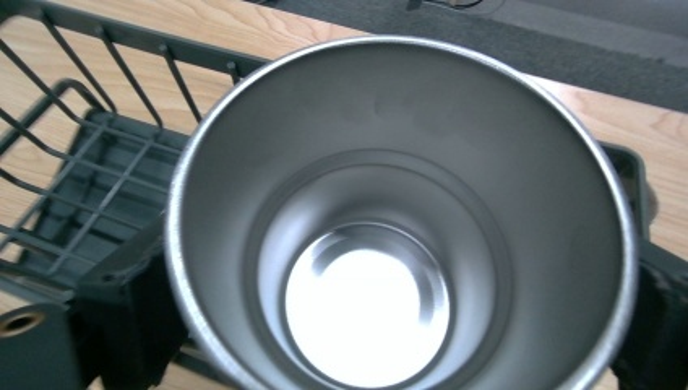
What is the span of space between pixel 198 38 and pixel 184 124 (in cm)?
8.8

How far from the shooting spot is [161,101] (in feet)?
0.806

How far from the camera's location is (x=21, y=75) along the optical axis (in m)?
0.259

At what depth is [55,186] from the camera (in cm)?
16.2

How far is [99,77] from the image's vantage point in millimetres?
259

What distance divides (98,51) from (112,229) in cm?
18.1

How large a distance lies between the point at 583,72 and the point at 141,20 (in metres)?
1.313

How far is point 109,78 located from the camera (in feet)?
0.846

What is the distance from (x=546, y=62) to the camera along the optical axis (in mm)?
1174

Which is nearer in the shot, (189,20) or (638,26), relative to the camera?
(189,20)

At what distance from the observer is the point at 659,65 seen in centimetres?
116.5

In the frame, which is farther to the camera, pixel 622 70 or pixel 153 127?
pixel 622 70

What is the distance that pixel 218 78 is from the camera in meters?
0.256

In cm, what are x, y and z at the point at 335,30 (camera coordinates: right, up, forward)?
(-0.7, 13.2, 28.2)

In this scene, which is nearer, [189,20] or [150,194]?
[150,194]

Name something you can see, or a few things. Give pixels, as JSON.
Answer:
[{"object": "shiny steel cup", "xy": [382, 163]}]

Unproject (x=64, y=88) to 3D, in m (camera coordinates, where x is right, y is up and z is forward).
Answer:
(-0.135, 0.051, 0.169)

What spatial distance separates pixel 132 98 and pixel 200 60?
0.520 ft
